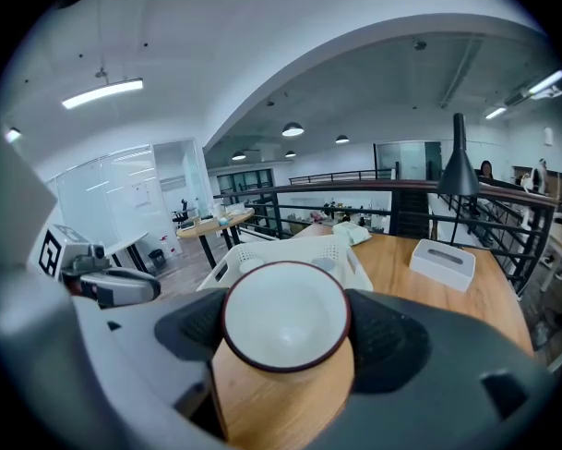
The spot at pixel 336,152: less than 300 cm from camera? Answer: no
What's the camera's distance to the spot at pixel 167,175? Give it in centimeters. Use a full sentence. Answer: The z-distance from the camera to the spot at pixel 167,175 is 347.6 cm.
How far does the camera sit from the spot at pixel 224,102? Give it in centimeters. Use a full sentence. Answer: The depth of the spot at pixel 224,102 is 165.4 cm.
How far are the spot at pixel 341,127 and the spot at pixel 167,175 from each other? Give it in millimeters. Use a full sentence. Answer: The distance of the spot at pixel 341,127 from the spot at pixel 167,175 is about 6313 mm.
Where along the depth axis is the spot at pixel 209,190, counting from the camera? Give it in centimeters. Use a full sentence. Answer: The spot at pixel 209,190 is at a depth of 292.7 cm.
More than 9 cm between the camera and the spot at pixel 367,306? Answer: no
